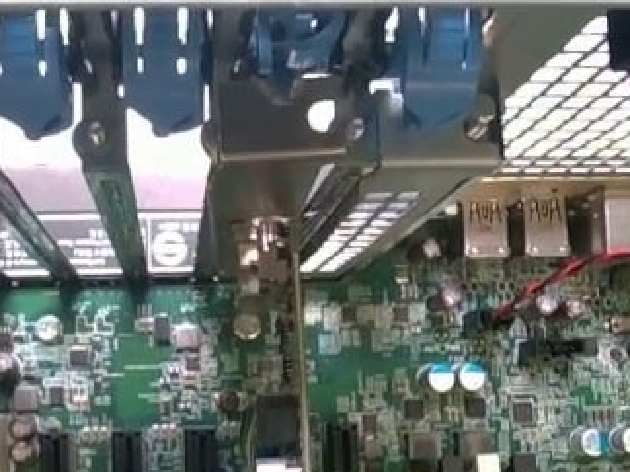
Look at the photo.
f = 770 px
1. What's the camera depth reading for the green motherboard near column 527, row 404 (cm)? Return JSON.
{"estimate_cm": 23.6}
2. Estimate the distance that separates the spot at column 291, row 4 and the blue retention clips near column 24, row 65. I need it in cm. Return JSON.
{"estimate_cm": 4.2}
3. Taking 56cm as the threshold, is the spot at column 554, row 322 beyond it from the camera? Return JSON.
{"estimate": false}
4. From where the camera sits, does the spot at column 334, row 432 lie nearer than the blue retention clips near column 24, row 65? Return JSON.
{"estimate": false}
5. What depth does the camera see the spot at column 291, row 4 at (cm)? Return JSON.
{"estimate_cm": 8.6}
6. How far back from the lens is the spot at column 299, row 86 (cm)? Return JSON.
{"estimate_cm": 12.5}
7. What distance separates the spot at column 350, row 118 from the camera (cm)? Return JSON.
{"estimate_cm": 12.7}
